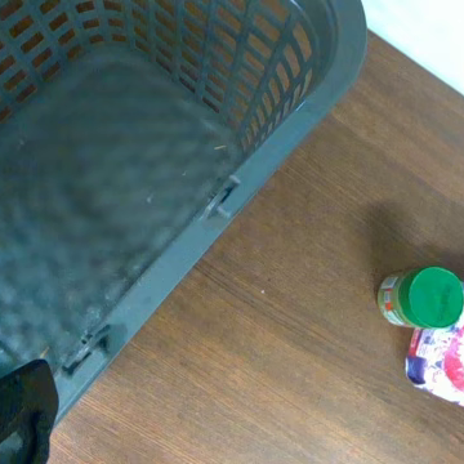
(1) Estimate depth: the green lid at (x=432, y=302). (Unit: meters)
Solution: 0.448 meters
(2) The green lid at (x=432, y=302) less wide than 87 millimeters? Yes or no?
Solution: Yes
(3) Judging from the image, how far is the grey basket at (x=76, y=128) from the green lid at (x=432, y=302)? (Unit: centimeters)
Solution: 43.6 centimeters
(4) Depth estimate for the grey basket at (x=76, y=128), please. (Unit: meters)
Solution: 0.468 meters
